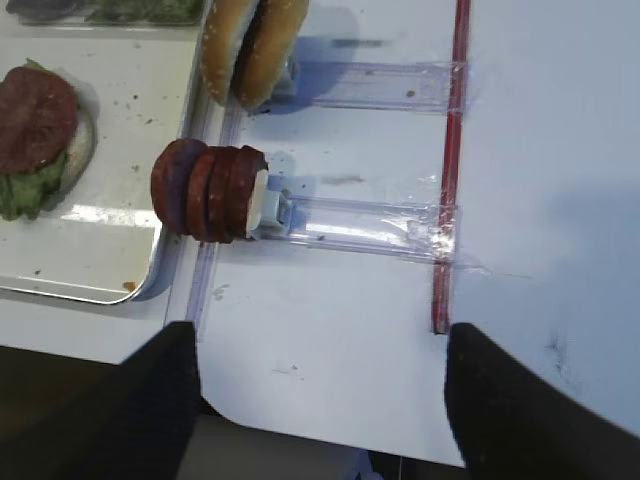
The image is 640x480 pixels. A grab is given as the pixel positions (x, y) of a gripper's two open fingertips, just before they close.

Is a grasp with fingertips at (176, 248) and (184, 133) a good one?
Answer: Yes

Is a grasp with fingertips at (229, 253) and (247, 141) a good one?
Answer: Yes

